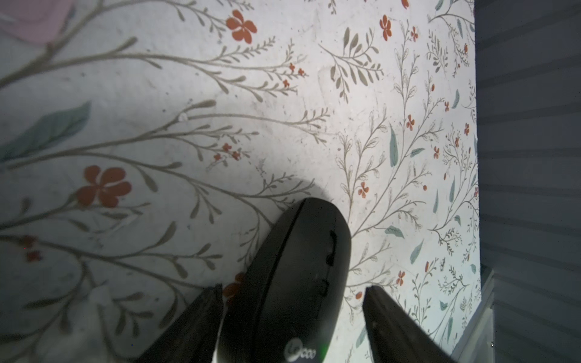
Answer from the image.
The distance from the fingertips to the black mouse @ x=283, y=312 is 0.4 inches.
